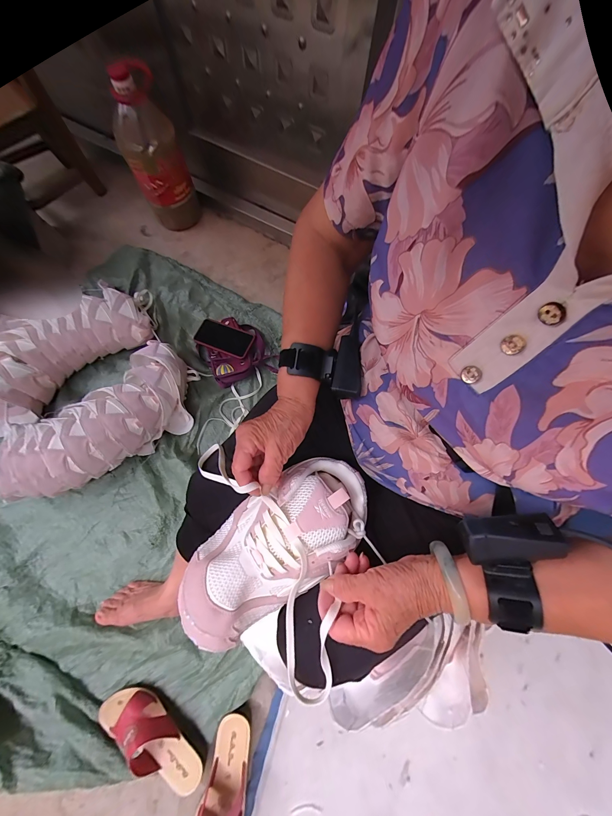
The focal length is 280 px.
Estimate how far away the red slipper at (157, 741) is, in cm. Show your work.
Edges: (117, 691), (190, 795)
Physical span across the line of sight ≈ 24.0 cm
Apparent span = √((190 − 117)² + (795 − 691)²) = 127 px
Depth = focal length × physical span / apparent span = 280 × 24.0 / 127 = 52.9 cm
